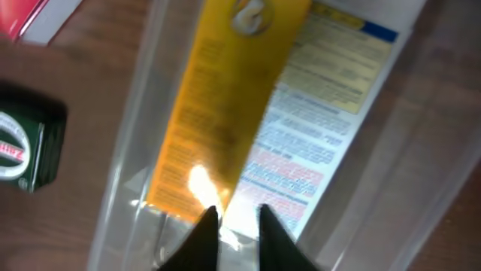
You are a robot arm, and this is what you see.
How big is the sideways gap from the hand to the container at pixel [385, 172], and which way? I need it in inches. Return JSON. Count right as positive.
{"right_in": 4.7}
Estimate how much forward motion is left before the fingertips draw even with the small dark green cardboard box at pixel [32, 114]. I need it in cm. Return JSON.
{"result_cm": 11.2}
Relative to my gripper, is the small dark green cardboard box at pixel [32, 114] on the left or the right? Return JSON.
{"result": "left"}
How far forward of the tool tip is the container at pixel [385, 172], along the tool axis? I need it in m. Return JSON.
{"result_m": 0.095}
